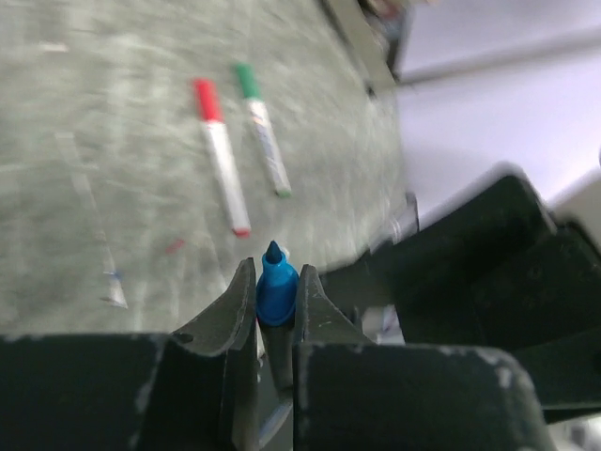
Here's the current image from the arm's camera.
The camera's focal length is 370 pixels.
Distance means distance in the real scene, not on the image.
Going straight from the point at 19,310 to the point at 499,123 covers 72.0 cm.
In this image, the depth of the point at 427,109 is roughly 70.1 cm.
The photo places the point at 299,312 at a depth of 9.4 cm.
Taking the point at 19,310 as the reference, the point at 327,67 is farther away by 26.3 cm.
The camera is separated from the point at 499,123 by 65.0 cm.
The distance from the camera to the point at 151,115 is 23.5 cm.
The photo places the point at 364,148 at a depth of 54.2 cm.
